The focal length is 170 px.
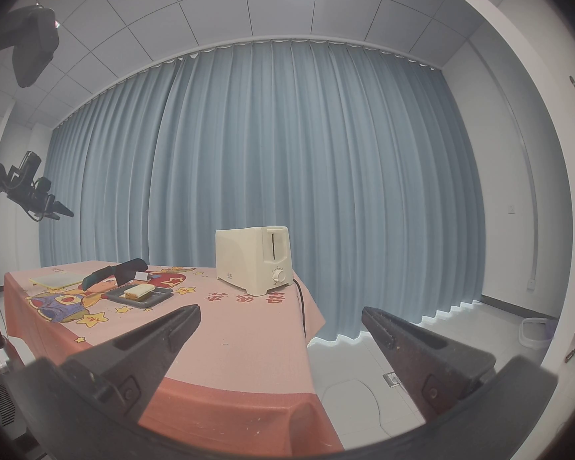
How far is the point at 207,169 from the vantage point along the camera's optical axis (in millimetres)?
1196

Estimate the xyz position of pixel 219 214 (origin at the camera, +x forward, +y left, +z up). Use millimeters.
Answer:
(1179, 485, 109)

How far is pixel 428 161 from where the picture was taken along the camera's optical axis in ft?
3.94

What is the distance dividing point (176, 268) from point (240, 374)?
0.67m

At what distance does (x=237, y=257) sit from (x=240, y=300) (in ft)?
0.36

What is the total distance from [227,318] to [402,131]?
1766 mm

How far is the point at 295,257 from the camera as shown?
47.86 inches

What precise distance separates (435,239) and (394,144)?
0.89 m

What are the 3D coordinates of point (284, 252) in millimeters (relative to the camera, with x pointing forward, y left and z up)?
(445, 7, -58)

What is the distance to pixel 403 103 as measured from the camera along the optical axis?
1.20m

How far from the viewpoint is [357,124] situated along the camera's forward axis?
1217 mm

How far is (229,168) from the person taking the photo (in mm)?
1205

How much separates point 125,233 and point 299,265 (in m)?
1.56

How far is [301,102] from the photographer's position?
47.78 inches

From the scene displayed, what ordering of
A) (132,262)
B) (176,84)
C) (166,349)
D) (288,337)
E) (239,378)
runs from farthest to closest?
(176,84) > (132,262) > (288,337) > (239,378) > (166,349)

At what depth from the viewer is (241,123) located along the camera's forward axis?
1.21m

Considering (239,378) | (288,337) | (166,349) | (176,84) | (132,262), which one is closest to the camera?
(166,349)

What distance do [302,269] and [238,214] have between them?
1.963 feet

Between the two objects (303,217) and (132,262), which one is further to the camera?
(303,217)

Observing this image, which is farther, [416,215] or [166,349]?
[416,215]

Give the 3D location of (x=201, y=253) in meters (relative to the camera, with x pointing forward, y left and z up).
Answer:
(1.195, 0.639, -0.180)

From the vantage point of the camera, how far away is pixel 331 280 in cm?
121.6

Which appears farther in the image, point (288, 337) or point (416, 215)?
point (416, 215)
